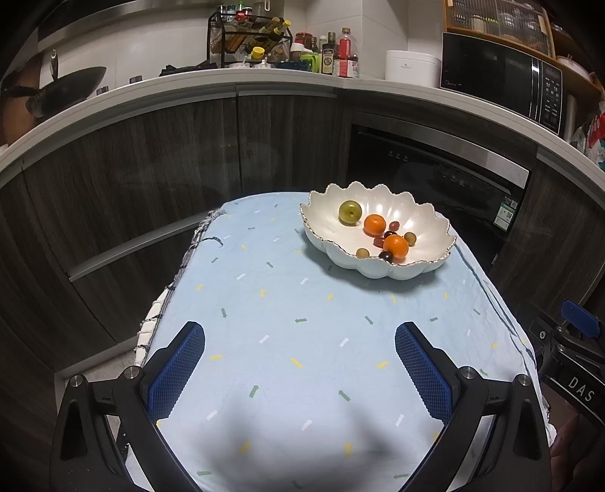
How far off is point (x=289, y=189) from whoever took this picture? 75.7 centimeters
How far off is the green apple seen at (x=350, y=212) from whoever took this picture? 45.1 centimeters
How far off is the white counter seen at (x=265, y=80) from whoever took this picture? 47.2 centimeters
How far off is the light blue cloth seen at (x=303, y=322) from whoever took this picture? 29.2 centimeters
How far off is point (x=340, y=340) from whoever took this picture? 27.1 centimeters
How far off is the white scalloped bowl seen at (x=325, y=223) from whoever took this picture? 45.6 centimeters
